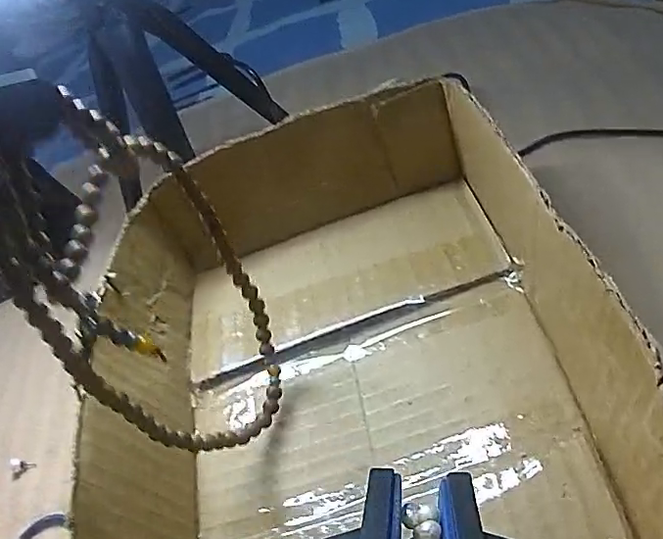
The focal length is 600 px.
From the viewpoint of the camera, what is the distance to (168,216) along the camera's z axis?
0.307m

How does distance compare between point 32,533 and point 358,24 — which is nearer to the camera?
point 32,533

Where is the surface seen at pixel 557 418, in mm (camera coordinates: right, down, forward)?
(80, 53, 199)

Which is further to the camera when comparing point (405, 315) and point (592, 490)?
point (405, 315)

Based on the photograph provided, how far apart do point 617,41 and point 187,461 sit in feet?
1.249

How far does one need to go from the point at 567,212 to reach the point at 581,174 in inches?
1.17

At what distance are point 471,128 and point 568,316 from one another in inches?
4.07

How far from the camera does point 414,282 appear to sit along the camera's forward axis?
0.268 m

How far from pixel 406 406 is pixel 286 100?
295 mm

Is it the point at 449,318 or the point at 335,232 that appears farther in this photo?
the point at 335,232

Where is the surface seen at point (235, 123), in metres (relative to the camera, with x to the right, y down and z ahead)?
(-0.075, -0.112, 0.453)

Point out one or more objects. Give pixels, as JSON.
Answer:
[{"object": "strand", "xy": [208, 274]}]

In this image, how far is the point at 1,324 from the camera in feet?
1.312

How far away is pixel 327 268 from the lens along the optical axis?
29.5cm

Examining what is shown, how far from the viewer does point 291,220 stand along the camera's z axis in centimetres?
31.9

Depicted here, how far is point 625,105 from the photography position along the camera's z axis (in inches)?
12.49

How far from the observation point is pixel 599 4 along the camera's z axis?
0.420m

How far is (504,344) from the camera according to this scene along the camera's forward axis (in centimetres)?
23.1
